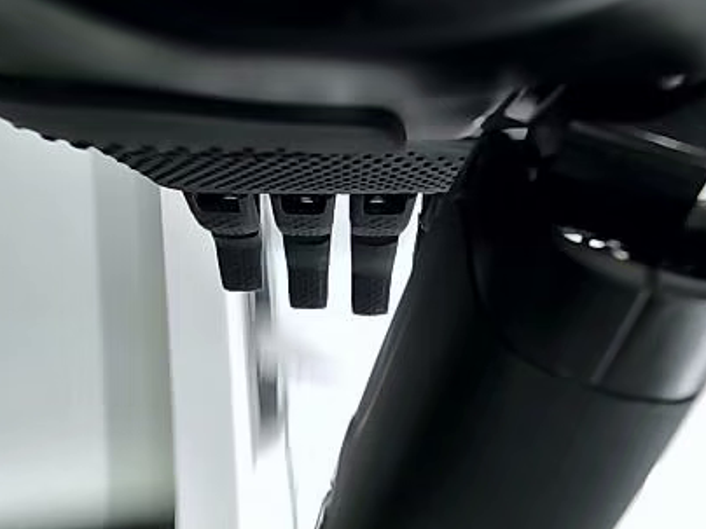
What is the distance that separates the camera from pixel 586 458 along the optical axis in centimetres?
6.4

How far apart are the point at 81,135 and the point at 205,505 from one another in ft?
0.991

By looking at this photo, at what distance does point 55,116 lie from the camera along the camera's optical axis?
6.5cm

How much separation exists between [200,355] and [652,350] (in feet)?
1.057

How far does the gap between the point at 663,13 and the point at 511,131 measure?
0.73 inches

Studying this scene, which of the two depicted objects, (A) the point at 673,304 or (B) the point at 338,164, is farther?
(B) the point at 338,164

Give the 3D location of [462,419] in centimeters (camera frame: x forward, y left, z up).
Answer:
(6.7, -1.4, -2.0)

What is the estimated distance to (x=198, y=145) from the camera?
0.074 metres

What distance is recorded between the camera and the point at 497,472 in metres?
0.067

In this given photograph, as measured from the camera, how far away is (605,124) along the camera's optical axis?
0.178 ft

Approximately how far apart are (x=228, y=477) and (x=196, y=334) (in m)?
0.093

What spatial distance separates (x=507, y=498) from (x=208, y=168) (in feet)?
0.215

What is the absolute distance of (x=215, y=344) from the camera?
337mm

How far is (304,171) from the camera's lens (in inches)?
3.40

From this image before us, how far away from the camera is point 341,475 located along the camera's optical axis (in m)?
0.089

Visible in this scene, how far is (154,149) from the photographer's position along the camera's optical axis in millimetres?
76

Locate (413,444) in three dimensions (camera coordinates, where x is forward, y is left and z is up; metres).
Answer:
(0.073, -0.008, -0.025)

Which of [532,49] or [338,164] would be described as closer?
[532,49]

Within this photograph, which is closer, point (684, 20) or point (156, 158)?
point (684, 20)

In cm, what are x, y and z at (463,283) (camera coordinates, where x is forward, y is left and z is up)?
(6.3, -1.3, -0.2)
